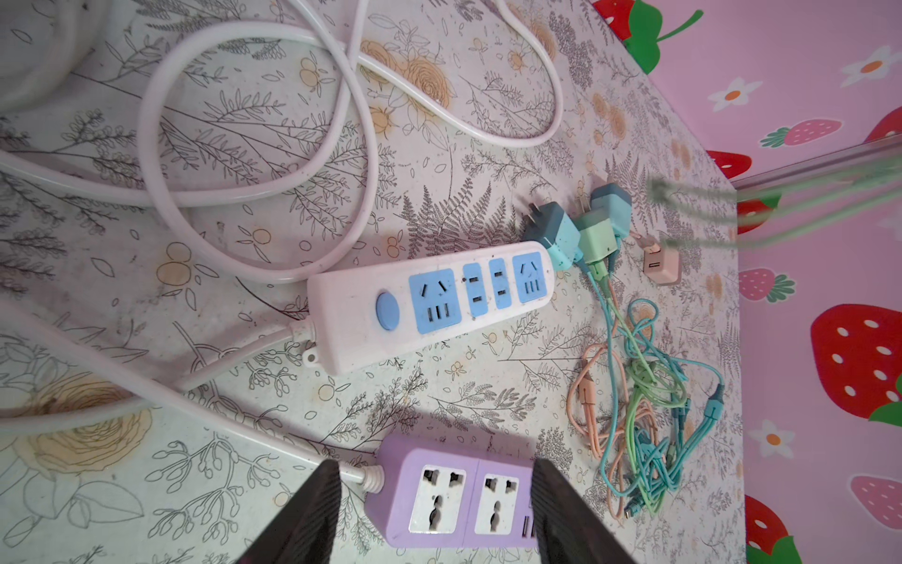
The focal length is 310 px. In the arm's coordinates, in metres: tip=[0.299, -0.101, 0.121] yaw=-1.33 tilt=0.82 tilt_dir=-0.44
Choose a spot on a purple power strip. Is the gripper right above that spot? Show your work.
Purple power strip: at (400, 454)
Going straight down, the gripper lands at: (337, 407)
Error right in the picture ≈ 0.029 m
Error up in the picture ≈ -0.025 m
Picture right, in the arm's axes = (cos(yaw), sin(yaw)) = (cos(-1.33), sin(-1.33)) = (0.238, -0.971)
Picture up, in the arm's axes = (-sin(yaw), cos(yaw)) = (0.971, 0.238)
Move = error right * picture right + error up * picture up = 0.029 * (0.238, -0.971) + (-0.025) * (0.971, 0.238) = (-0.017, -0.034) m
New position = tip + move = (0.299, -0.101) + (-0.017, -0.034) = (0.282, -0.135) m
Length of the move = sqrt((-0.017)^2 + (-0.034)^2) = 0.038 m
Lined up (within 0.02 m)? 0.038 >= 0.02, so no
